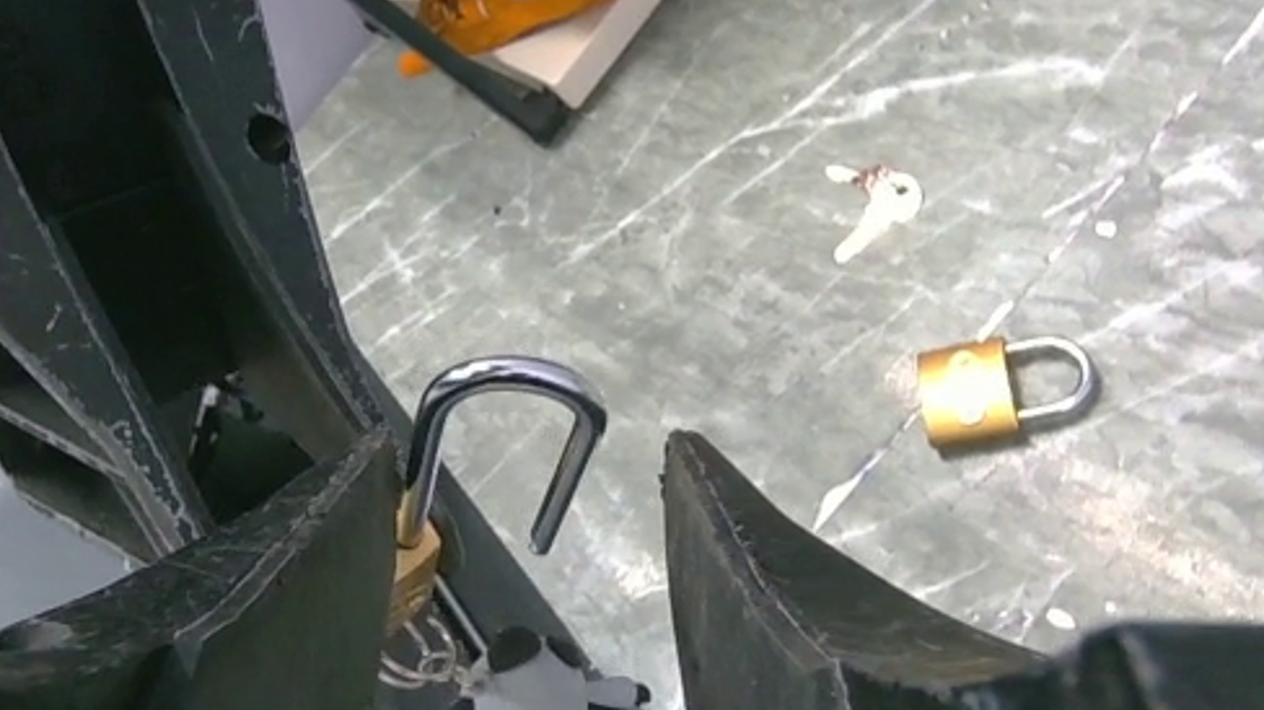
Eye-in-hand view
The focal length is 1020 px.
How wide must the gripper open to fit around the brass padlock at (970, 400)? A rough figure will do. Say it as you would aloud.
Thirty-seven millimetres.
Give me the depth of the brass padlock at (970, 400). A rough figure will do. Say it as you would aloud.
Three hundred fifty-nine millimetres.
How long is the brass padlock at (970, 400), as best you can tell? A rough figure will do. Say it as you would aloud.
Fifty-seven millimetres.
